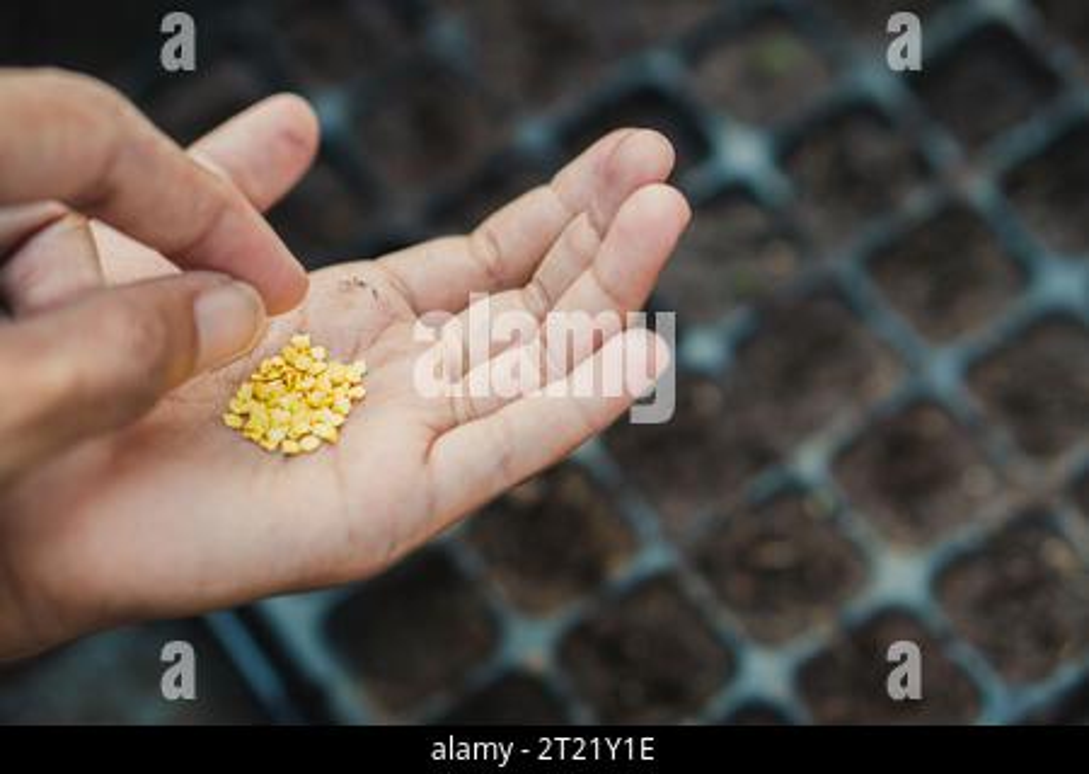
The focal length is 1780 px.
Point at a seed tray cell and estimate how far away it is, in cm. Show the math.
Position in the image: (867, 678)
Edge pixels: (802, 671), (971, 683)
Apparent span = √((971 − 802)² + (683 − 671)²) = 169 px
Actual span ≈ 4.6 cm
Distance = focal length × actual span ÷ apparent span = 1780 × 4.6 ÷ 169 = 48.4 cm
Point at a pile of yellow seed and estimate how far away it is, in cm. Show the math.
Position in the image: (296, 397)
Edge pixels: (228, 426), (364, 366)
Apparent span = √((364 − 228)² + (426 − 366)²) = 149 px
Actual span ≈ 3.4 cm
Distance = focal length × actual span ÷ apparent span = 1780 × 3.4 ÷ 149 = 40.6 cm
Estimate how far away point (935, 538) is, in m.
0.497
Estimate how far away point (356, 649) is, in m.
0.495
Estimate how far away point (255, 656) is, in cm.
49.8
